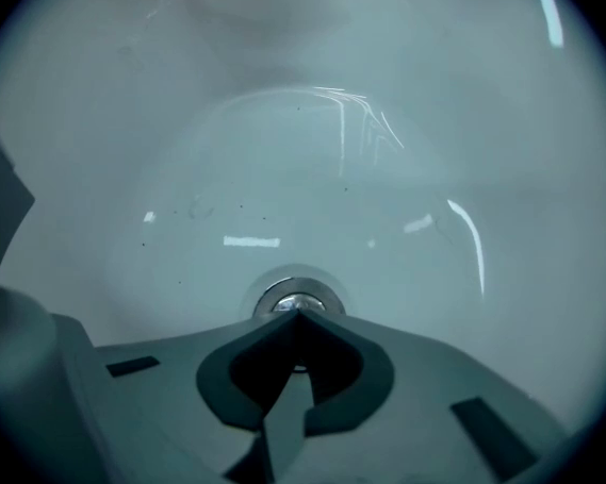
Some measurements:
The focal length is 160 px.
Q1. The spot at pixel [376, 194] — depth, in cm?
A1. 21.2 centimetres

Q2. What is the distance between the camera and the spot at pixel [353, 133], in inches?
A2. 8.8 inches

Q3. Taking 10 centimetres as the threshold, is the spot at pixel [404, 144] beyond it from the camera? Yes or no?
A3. yes

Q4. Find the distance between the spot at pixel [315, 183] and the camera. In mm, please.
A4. 211 millimetres

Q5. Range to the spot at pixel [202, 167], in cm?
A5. 20.7 centimetres

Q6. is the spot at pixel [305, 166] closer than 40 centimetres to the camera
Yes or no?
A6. yes

